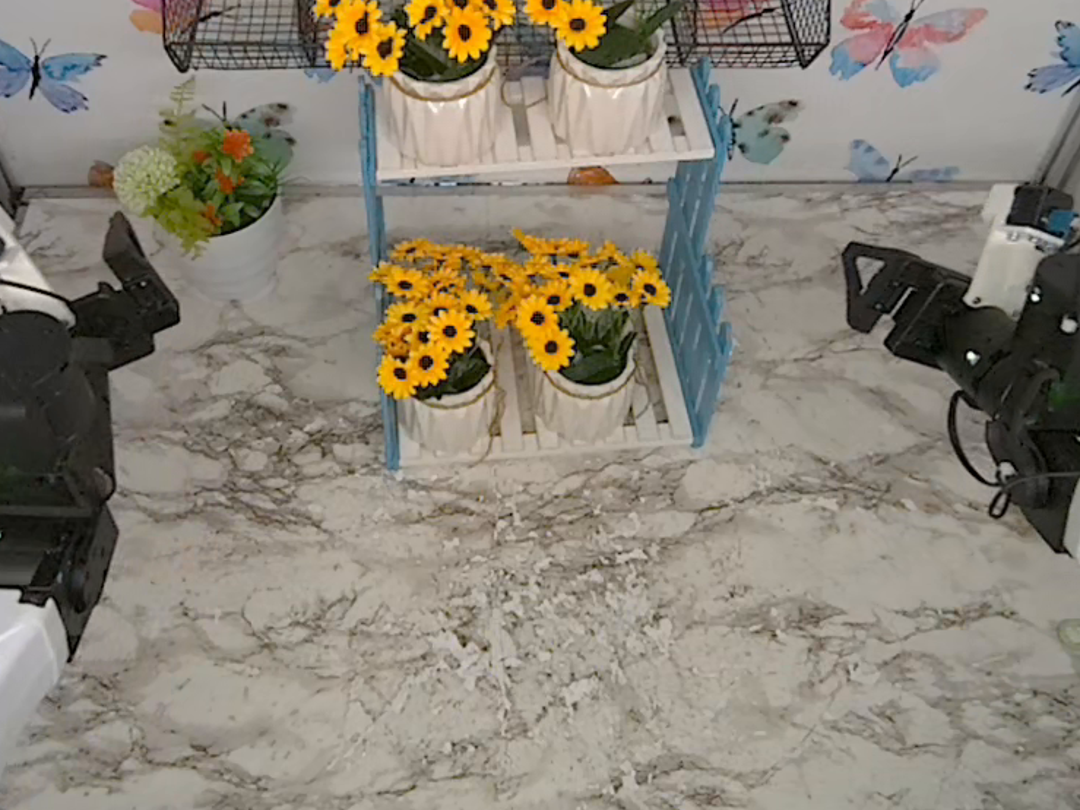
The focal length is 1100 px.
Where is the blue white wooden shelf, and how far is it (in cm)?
(645, 205), 122.3 cm
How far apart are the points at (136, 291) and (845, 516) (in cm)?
64.7
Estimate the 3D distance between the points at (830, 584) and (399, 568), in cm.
36.9
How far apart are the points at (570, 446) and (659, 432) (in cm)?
8.5
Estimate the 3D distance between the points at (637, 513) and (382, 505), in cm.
22.9
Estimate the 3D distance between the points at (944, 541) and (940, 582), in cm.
4.2
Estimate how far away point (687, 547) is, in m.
0.964
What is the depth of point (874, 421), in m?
1.042
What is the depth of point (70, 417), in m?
0.587
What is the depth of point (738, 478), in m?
1.006
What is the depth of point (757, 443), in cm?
102.9
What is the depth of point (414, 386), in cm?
85.1
